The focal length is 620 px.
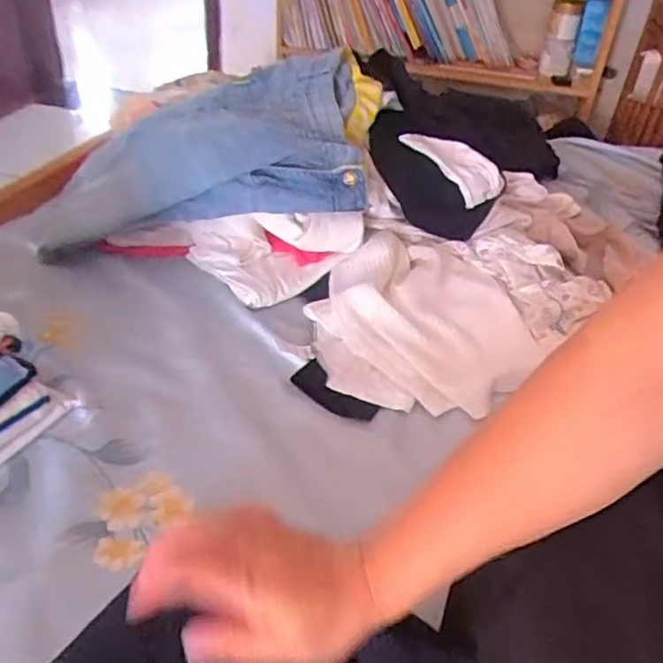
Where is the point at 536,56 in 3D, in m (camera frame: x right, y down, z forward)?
(0.529, -0.712, 1.598)

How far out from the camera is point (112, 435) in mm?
553

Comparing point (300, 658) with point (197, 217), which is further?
point (197, 217)

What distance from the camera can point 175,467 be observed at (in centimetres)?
54.2

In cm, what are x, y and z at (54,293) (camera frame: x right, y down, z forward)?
(-31.1, -4.2, 69.2)

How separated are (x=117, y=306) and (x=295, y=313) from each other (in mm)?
205

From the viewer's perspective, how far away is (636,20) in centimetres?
156.2

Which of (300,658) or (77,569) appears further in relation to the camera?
(77,569)

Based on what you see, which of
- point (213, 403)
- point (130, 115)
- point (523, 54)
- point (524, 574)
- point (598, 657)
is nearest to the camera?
point (598, 657)

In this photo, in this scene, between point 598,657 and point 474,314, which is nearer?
point 598,657

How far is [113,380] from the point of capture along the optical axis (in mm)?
613

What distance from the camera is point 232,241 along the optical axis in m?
0.788

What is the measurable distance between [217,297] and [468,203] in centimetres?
34.0

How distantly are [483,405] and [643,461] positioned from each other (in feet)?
0.915

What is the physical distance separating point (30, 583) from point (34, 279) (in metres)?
0.380

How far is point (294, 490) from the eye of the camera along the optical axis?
0.530 metres

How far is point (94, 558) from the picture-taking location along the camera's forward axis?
0.463 m

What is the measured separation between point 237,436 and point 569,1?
1.489 metres

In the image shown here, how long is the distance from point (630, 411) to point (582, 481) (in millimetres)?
49

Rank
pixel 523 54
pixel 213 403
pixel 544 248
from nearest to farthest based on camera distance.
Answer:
pixel 213 403 < pixel 544 248 < pixel 523 54

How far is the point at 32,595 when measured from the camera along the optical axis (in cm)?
43.8

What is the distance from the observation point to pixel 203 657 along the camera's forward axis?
0.349 metres

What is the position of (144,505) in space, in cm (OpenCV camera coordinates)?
(-15.5, 14.4, 51.1)
